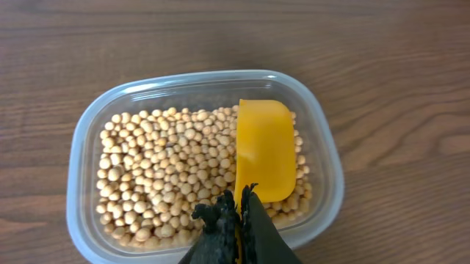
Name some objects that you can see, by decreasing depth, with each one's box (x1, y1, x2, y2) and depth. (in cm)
- clear plastic container: [67, 70, 344, 263]; 17.1 cm
- beige round bean: [223, 172, 236, 183]; 16.0 cm
- beige round bean: [214, 176, 227, 188]; 15.7 cm
- beige round bean: [299, 198, 309, 213]; 15.5 cm
- beige round bean: [272, 202, 282, 210]; 15.5 cm
- beige round bean: [198, 188, 211, 199]; 15.3 cm
- beige round bean: [187, 193, 197, 202]; 15.1 cm
- beige round bean: [156, 202, 170, 213]; 14.4 cm
- beige round bean: [179, 214, 189, 227]; 14.3 cm
- beige round bean: [134, 201, 147, 213]; 14.3 cm
- beige round bean: [169, 216, 181, 229]; 14.2 cm
- beige round bean: [152, 216, 162, 227]; 14.2 cm
- beige round bean: [161, 224, 175, 238]; 13.9 cm
- beige round bean: [129, 221, 140, 233]; 13.6 cm
- beige round bean: [143, 237, 159, 249]; 13.4 cm
- beige round bean: [134, 228, 151, 242]; 13.4 cm
- beige round bean: [100, 212, 113, 225]; 13.3 cm
- beige round bean: [104, 223, 115, 234]; 13.2 cm

